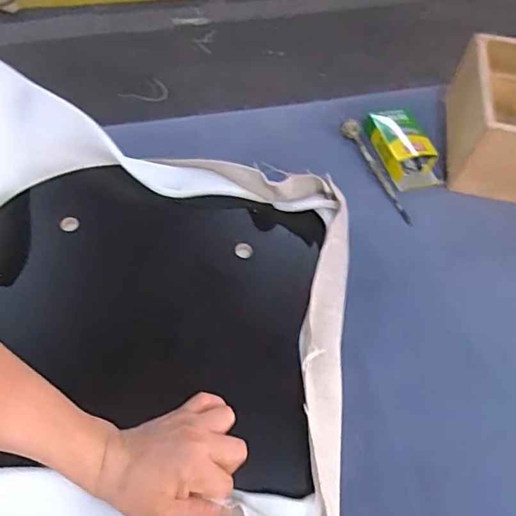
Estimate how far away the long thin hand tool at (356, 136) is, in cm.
79.7
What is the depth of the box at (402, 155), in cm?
82.1
